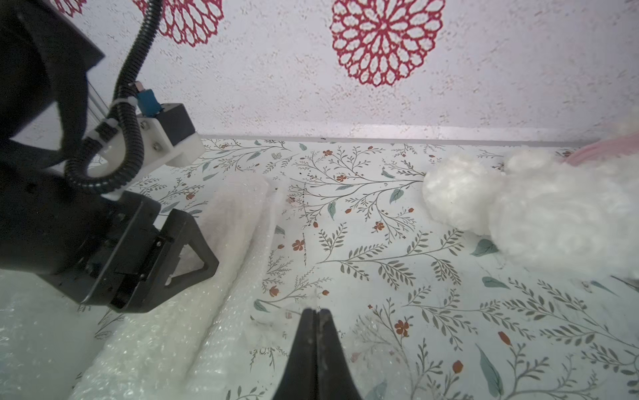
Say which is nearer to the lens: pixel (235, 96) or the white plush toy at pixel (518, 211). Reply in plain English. The nearer to the camera, of pixel (235, 96) and the white plush toy at pixel (518, 211), is the white plush toy at pixel (518, 211).
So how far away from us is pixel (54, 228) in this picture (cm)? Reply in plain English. Along the camera's viewing axis, pixel (54, 228) is 11.9 cm out.
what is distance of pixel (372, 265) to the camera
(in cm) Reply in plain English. The camera is separated from pixel (372, 265) by 25.8 cm.
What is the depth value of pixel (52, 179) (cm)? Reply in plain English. The camera sees pixel (52, 179) at a depth of 11.9 cm.
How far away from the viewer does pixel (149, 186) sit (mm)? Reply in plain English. Measured from the camera, pixel (149, 186) is 429 mm away.
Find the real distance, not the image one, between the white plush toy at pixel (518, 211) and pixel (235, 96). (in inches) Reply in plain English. The segment joining the white plush toy at pixel (518, 211) and pixel (235, 96) has a length of 20.5 in.
